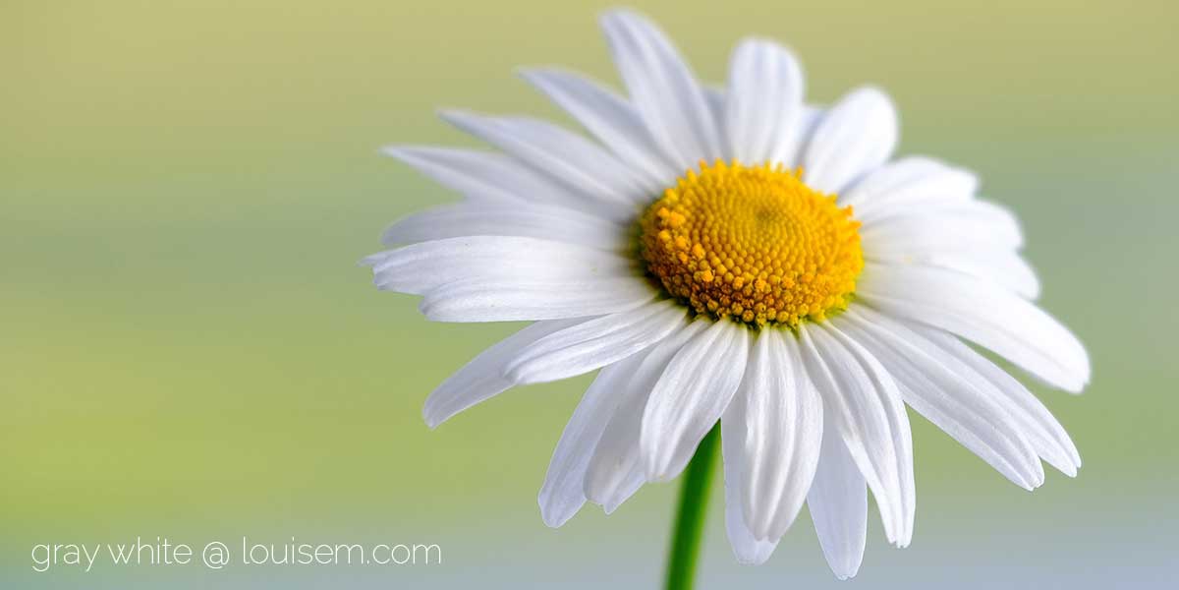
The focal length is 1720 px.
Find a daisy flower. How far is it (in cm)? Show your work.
Pixel: (737, 294)
Edge pixels: (389, 152), (1079, 388)
Size in pixels = √((1079 − 389)² + (388 − 152)²) = 729 px
Actual size ≈ 4.9 cm
Depth = focal length × actual size / size in pixels = 1720 × 4.9 / 729 = 11.6 cm
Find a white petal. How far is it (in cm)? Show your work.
Pixel: (491, 262)
Edge pixels: (369, 262), (629, 260)
Size in pixels = √((629 − 369)² + (262 − 260)²) = 260 px
Actual size ≈ 1.7 cm
Depth = focal length × actual size / size in pixels = 1720 × 1.7 / 260 = 11.2 cm
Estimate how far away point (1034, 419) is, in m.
0.109
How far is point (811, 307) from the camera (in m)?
0.115
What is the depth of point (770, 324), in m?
0.114
